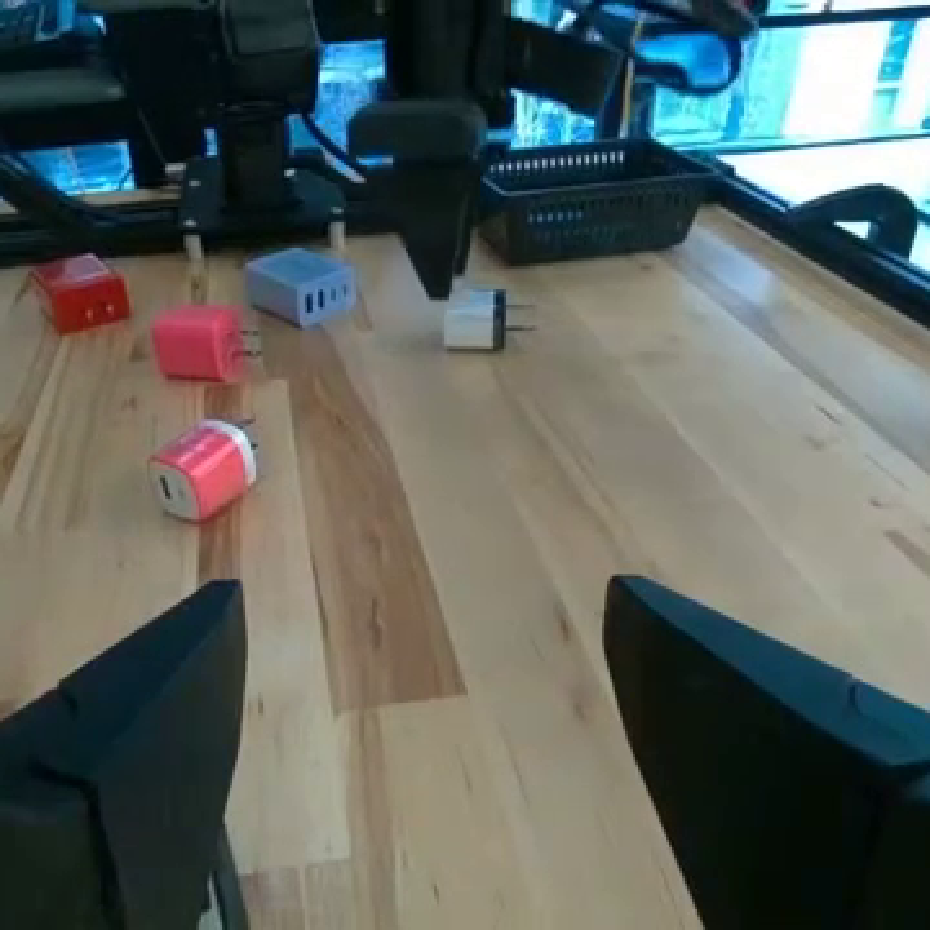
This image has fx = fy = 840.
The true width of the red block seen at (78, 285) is 1.9 in.
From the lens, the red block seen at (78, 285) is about 20.2 in away.
